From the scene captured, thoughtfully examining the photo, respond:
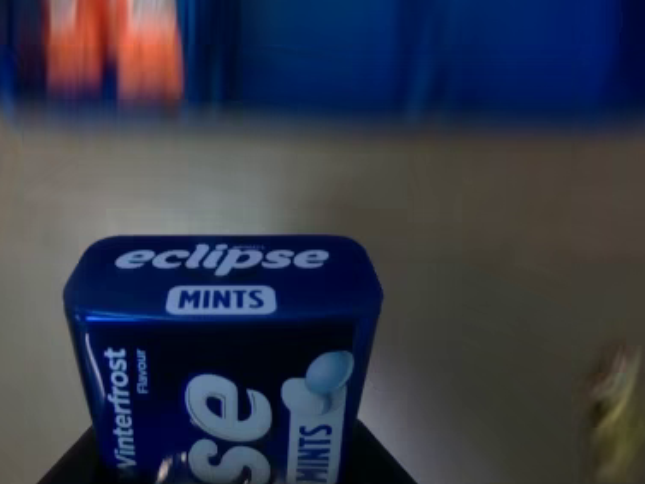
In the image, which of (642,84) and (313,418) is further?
(642,84)

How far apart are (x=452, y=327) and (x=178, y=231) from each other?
148 mm

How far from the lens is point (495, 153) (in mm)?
293

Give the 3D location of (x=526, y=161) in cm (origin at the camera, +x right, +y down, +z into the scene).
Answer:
(9.9, -4.0, 29.4)

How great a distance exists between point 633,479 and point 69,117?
0.339 m

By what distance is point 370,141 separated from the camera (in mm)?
291

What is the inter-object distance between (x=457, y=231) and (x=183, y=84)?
153mm

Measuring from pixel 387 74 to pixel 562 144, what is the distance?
3.63 inches

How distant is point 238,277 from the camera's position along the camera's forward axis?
6.3 cm

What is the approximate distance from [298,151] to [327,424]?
0.234m

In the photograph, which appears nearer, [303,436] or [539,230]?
[303,436]

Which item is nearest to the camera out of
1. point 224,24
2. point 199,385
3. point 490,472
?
point 199,385

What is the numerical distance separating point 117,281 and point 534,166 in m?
0.268

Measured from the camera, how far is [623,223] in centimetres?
29.5

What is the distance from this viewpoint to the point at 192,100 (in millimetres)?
273

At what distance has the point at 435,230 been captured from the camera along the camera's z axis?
11.49 inches

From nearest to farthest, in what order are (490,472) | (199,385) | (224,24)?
(199,385), (224,24), (490,472)

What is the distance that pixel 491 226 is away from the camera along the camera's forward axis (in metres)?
0.293

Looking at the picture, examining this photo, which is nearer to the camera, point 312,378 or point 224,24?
point 312,378

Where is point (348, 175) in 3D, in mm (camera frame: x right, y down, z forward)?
(12, -34, 290)

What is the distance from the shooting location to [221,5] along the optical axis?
0.270m

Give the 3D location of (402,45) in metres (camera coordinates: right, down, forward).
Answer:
(0.038, -0.097, 0.284)

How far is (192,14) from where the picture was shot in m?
0.258
